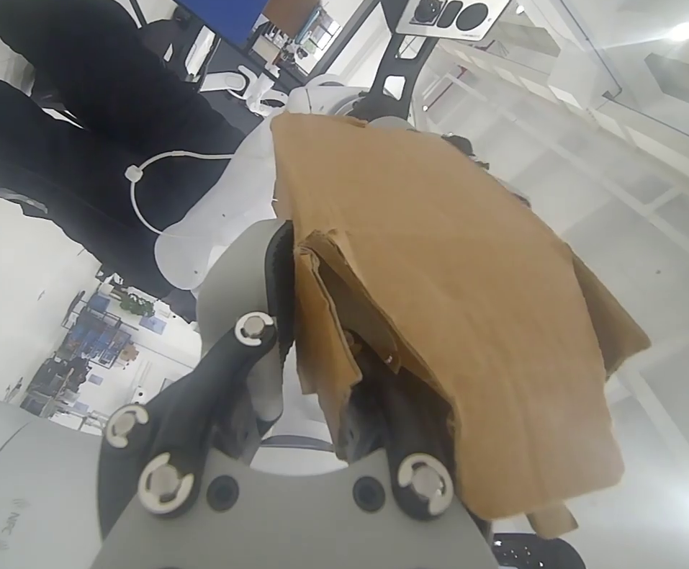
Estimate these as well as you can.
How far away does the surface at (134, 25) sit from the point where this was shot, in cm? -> The surface at (134, 25) sits about 62.9 centimetres away.
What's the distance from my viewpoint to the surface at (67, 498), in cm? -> Close to 28.0 centimetres.
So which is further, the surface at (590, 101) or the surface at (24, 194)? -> The surface at (590, 101) is further.
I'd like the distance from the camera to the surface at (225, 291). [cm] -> Estimated at 10.5 centimetres.
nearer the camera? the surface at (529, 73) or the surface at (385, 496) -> Pretty sure it's the surface at (385, 496).
